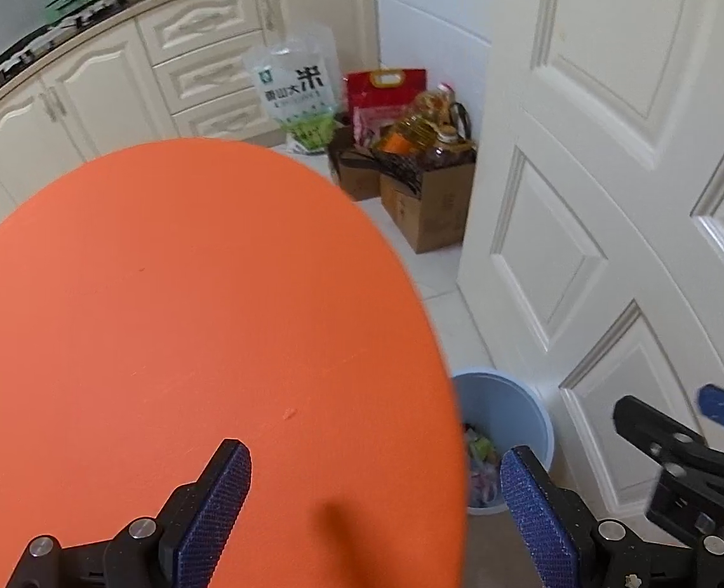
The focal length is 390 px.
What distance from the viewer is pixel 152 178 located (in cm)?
26.7

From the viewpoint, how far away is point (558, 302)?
1.851 feet

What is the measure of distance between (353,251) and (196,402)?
10.6 centimetres

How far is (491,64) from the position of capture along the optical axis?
0.529 m

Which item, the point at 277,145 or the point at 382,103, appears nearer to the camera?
the point at 382,103

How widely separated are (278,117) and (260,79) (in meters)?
0.159

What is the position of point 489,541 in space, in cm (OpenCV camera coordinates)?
(25.7, 48.9, 65.7)

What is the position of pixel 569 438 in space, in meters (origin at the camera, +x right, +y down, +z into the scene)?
(0.358, 0.241, 0.589)

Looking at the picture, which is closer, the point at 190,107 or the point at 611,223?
the point at 611,223

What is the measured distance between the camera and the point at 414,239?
3.515 ft

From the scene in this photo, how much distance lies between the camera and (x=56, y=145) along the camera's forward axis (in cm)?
109.6

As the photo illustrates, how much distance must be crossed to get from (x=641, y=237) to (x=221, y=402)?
0.417m

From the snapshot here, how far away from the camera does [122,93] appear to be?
3.565 ft

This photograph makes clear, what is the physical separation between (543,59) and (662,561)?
20.80 inches

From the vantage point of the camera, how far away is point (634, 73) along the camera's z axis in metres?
0.275

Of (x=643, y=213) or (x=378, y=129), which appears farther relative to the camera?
(x=378, y=129)

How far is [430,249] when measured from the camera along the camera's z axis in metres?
1.092

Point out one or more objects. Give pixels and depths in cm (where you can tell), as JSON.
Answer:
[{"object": "bin", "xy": [506, 403], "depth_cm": 63.7}, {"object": "orange desk", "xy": [150, 314]}]
